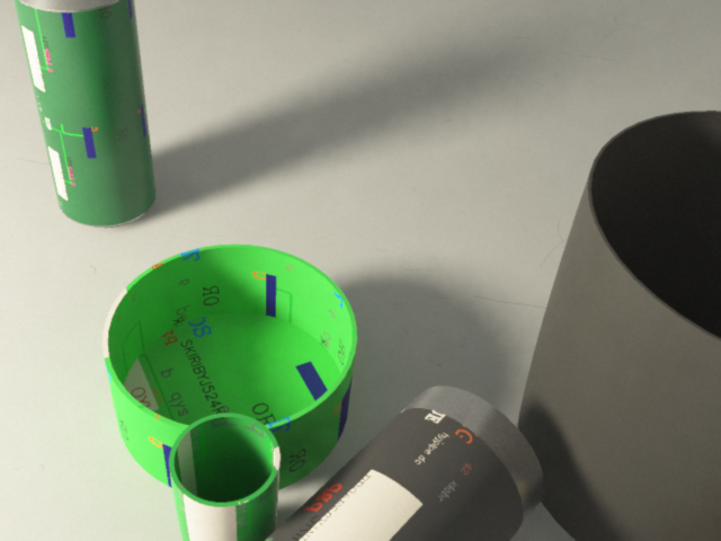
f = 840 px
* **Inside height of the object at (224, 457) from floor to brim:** 2.4in
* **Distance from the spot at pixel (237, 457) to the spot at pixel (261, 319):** 4.4in
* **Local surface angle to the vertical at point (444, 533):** 55°
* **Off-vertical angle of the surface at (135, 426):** 0°
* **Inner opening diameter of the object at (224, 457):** 1.3in
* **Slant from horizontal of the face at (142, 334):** 90°
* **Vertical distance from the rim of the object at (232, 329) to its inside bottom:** 1.7in
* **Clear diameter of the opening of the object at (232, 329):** 4.0in
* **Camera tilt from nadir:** 46°
